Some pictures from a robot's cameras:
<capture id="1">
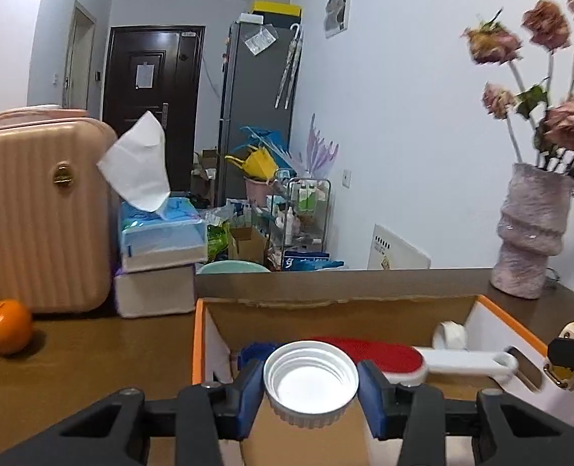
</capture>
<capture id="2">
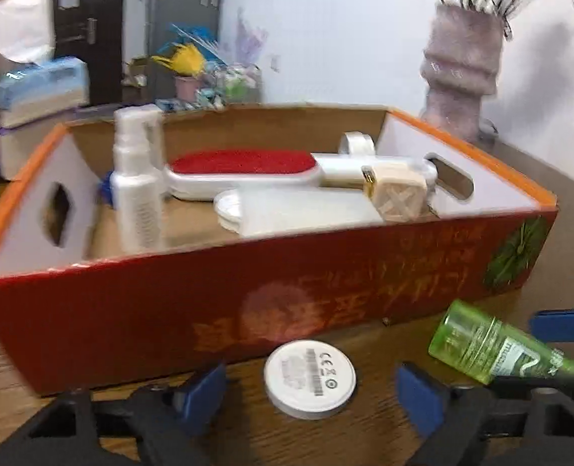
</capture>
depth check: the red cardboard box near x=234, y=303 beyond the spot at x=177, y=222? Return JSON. {"value": false}
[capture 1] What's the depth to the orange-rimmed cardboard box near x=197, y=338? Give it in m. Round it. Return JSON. {"value_m": 0.28}
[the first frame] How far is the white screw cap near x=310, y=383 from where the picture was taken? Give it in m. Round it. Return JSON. {"value_m": 0.14}
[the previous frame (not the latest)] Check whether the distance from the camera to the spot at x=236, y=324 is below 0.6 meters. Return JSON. {"value": true}
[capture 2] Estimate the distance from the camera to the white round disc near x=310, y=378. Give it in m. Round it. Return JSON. {"value_m": 0.15}
